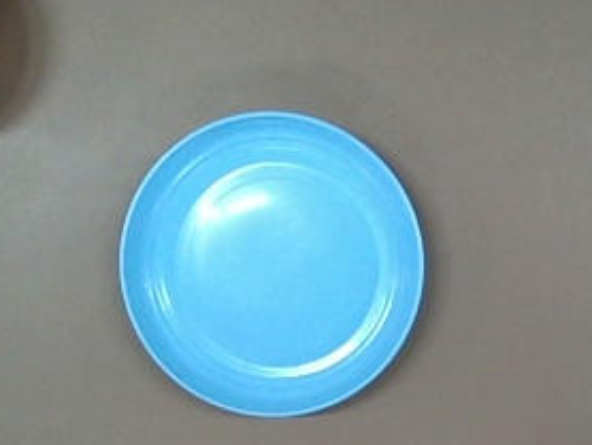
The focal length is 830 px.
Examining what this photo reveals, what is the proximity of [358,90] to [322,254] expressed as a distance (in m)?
0.112

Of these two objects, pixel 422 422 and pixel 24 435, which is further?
pixel 24 435

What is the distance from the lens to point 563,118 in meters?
0.542

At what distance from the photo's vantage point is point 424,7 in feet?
1.830

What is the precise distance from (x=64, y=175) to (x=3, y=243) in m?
0.064

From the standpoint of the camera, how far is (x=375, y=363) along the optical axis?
1.750 ft

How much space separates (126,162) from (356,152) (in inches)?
6.22

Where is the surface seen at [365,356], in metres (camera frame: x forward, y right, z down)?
(0.538, 0.046, 0.089)

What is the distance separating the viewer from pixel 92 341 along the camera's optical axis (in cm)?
58.0

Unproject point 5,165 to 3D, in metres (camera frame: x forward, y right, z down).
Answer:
(0.593, -0.196, -0.037)

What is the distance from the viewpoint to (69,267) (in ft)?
1.918

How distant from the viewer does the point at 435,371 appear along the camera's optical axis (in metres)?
0.547

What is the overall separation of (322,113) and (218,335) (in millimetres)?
164

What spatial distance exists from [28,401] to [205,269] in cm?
15.8

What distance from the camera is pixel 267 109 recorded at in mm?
570

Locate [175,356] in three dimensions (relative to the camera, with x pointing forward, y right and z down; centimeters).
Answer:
(55.6, -7.9, 9.0)

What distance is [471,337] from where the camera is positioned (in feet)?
1.788

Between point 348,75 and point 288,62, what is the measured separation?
0.041m

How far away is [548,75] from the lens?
545mm

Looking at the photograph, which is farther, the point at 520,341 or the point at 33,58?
the point at 33,58
